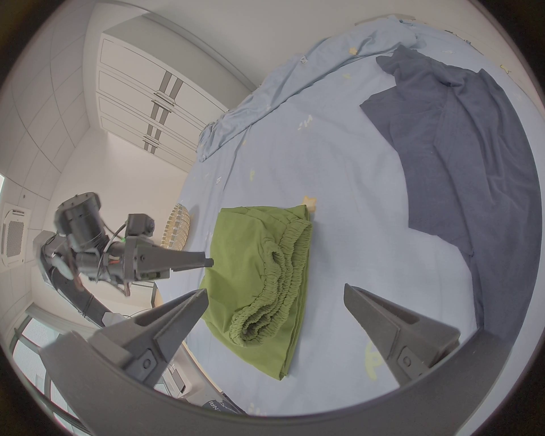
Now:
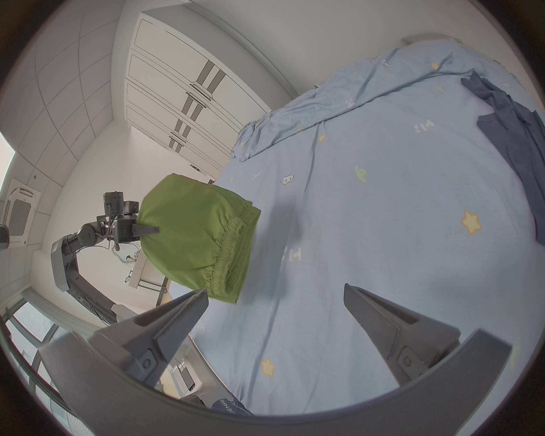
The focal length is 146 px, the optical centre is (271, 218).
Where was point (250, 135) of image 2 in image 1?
[208, 137]
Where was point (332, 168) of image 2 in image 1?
[240, 170]
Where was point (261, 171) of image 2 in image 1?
[209, 172]
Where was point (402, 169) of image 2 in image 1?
[273, 168]
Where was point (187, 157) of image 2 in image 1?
[161, 156]
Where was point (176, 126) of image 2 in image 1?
[148, 130]
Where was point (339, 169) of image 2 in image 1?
[242, 171]
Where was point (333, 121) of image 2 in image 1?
[256, 124]
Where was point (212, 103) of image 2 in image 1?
[176, 108]
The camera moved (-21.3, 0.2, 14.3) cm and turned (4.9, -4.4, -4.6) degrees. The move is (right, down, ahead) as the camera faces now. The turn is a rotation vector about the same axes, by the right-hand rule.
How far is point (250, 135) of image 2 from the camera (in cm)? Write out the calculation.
In image 1: (208, 137)
Lens distortion: too large to triangulate
Depth: about 91.7 cm
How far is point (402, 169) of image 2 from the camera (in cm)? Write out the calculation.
In image 1: (273, 168)
Lens distortion: too large to triangulate
Depth: about 21.8 cm
